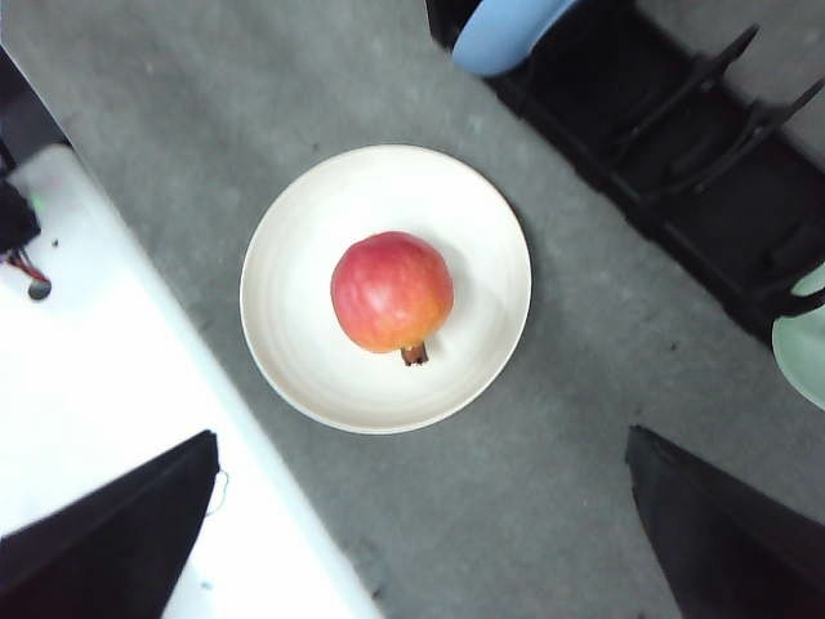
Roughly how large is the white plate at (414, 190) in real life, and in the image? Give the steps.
Actual size ≈ 20.3 cm
Edge pixels: (241, 289), (530, 289)
Size in the image = 530 - 241 = 289 px
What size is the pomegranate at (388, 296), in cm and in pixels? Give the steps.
Actual size ≈ 7.8 cm
Edge pixels: (364, 348), (417, 237)
Size in the image = sqrt((417 - 364)^2 + (348 - 237)^2) = 123 px
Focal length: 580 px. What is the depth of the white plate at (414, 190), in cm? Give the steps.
Distance = focal length * actual size / size in the image = 580 * 20.3 / 289 = 40.7 cm
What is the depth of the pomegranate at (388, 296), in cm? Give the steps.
Distance = focal length * actual size / size in the image = 580 * 7.8 / 123 = 36.8 cm
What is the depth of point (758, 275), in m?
0.390
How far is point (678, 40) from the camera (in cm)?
44.5
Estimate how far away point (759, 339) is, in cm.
38.8
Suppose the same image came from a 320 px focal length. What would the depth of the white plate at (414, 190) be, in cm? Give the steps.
Distance = focal length * actual size / size in the image = 320 * 20.3 / 289 = 22.5 cm
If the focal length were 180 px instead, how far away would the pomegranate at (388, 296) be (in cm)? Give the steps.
Distance = focal length * actual size / size in the image = 180 * 7.8 / 123 = 11.4 cm
